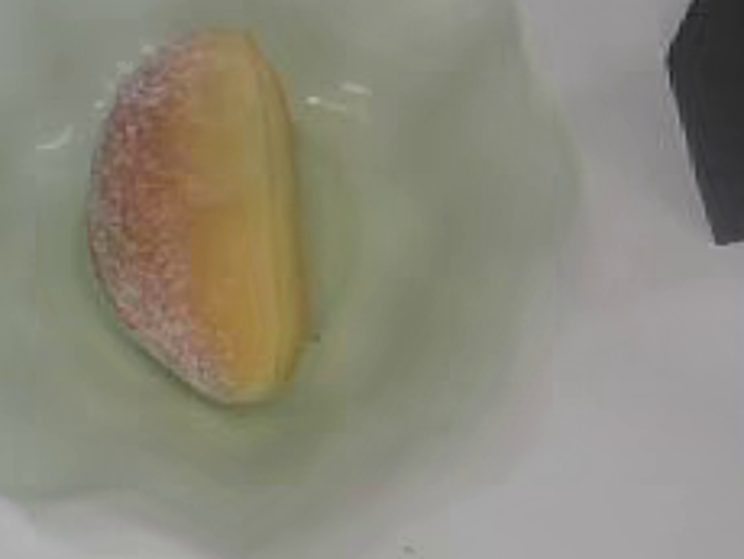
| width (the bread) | 6.1 cm |
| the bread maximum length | 10.8 cm |
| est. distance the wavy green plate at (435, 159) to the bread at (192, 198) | 9.4 cm |
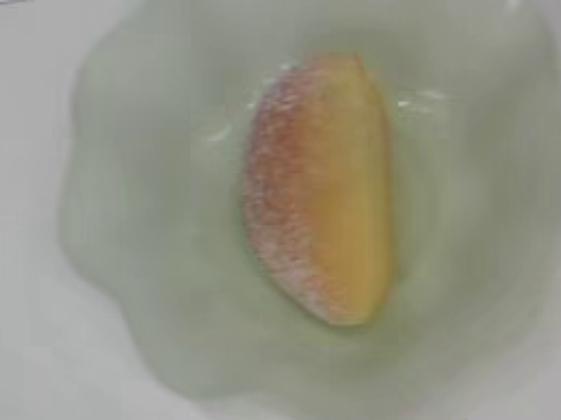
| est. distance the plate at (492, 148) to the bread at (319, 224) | 9.9 cm |
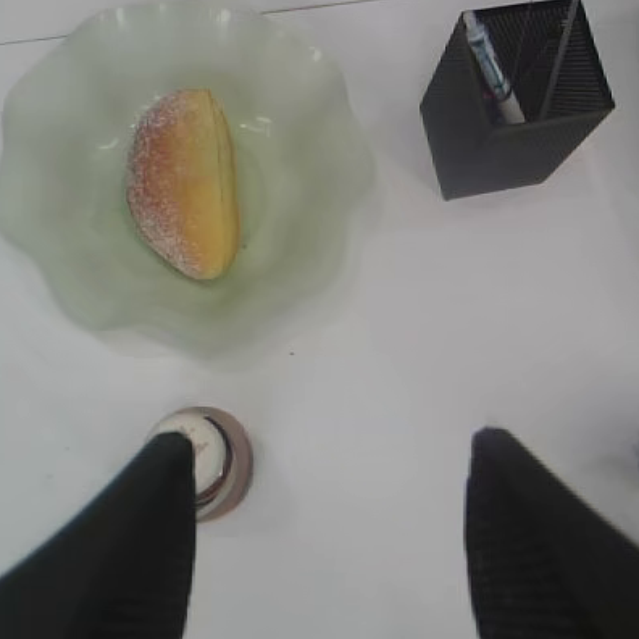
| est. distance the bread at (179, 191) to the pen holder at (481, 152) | 17.3 cm |
